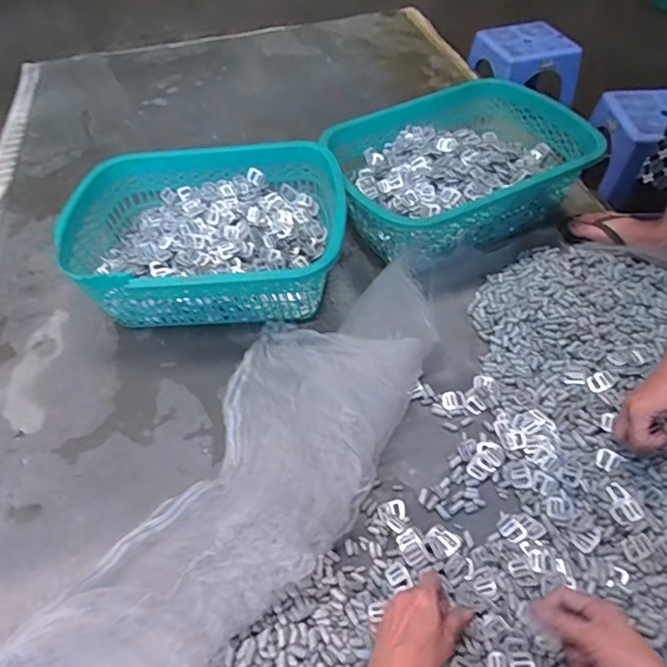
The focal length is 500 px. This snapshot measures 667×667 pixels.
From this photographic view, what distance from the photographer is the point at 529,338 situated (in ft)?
2.60

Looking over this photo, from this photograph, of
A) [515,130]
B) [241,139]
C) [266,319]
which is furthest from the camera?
[241,139]

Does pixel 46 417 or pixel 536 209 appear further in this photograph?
pixel 536 209

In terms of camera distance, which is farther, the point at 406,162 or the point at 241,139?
the point at 241,139

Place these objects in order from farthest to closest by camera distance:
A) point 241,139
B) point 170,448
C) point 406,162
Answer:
1. point 241,139
2. point 406,162
3. point 170,448

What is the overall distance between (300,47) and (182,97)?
452 millimetres

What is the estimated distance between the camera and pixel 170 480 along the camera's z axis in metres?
0.68

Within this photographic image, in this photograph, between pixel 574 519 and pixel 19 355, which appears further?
pixel 19 355

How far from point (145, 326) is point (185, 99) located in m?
0.87

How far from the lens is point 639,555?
1.916 ft

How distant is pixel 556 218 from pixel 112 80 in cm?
142.1

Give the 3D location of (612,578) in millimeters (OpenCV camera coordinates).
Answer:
(324, 285, 577)

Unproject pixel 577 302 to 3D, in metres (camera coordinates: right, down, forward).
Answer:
(0.393, -0.051, 0.799)

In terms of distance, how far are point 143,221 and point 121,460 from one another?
18.54 inches

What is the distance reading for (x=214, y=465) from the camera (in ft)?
2.25

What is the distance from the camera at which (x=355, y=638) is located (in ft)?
1.78

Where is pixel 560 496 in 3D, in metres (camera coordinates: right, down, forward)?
(0.294, 0.211, 0.641)

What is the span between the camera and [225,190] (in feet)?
2.96

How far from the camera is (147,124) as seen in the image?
135.1 centimetres

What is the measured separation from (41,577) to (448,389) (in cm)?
58.7

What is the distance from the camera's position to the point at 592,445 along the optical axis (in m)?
0.67

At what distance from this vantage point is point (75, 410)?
76.1cm

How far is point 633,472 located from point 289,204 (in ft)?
2.29
